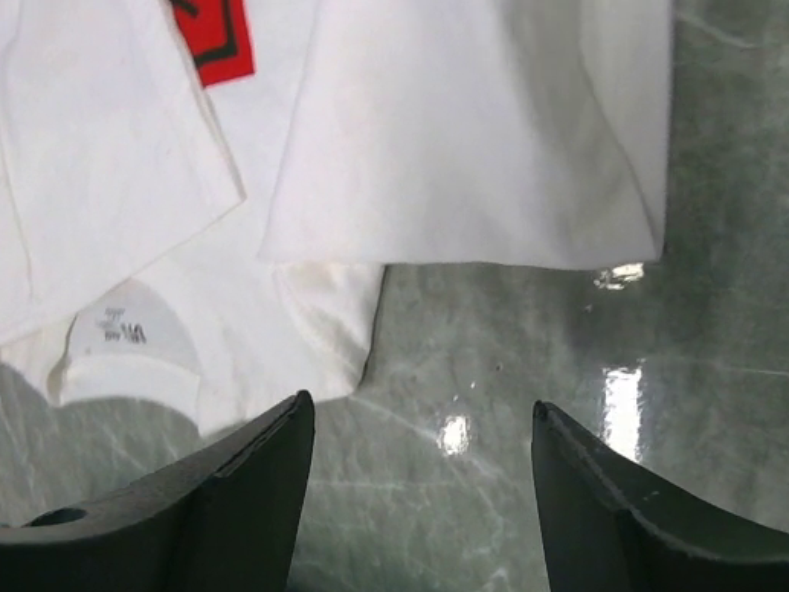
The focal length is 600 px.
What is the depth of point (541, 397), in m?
0.240
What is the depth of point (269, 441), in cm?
11.4
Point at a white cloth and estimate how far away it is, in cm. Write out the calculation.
Location: (483, 116)
Opposite edges: (296, 114), (667, 121)
Apparent size = sqrt((667 - 296)^2 + (121 - 114)^2) = 371 px
Physical size ≈ 14.6 cm
Distance = focal length * physical size / apparent size = 600 * 14.6 / 371 = 23.6 cm
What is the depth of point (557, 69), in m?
0.210
